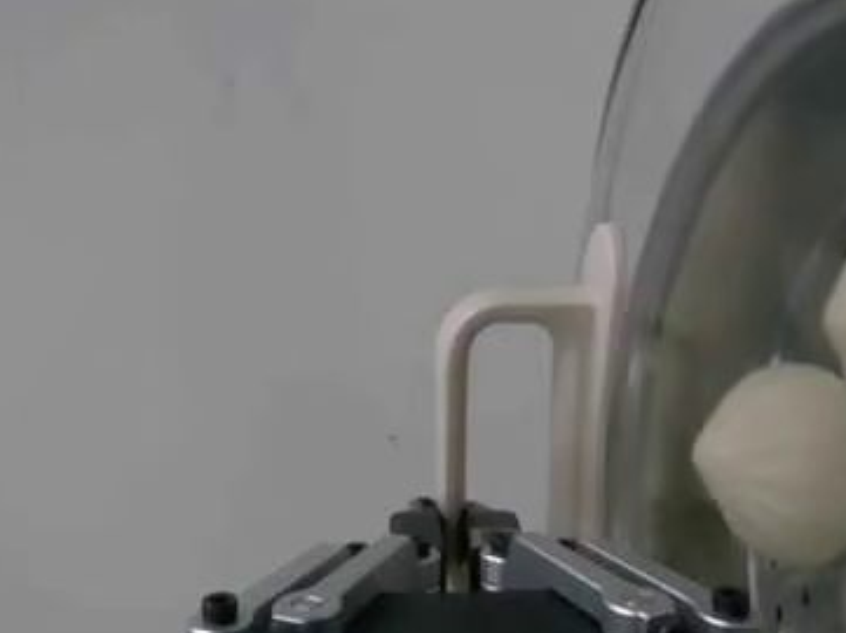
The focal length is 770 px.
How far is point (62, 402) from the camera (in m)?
0.544
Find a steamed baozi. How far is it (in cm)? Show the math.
Pixel: (786, 463)
Endpoints: (743, 378), (843, 550)
Size in pixels = √((843 - 743)² + (550 - 378)²) = 199 px
Real size ≈ 7.2 cm
Depth = focal length · real size / size in pixels = 770 · 7.2 / 199 = 27.9 cm
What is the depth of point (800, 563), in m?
0.291
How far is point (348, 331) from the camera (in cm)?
53.4
